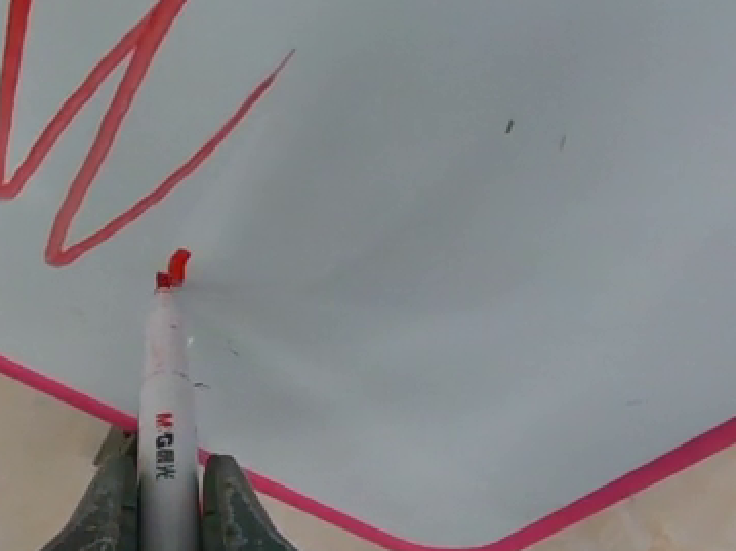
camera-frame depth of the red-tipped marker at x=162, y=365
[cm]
Approximately 15.8 cm.

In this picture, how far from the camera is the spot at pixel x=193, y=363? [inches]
Around 8.2 in.

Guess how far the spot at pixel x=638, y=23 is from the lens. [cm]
13.7 cm from the camera.

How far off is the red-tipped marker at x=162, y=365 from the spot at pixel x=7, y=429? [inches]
Roughly 4.5 in in a straight line.

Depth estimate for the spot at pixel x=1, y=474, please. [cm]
It's 24.5 cm away.

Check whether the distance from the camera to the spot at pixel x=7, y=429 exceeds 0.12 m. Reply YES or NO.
YES

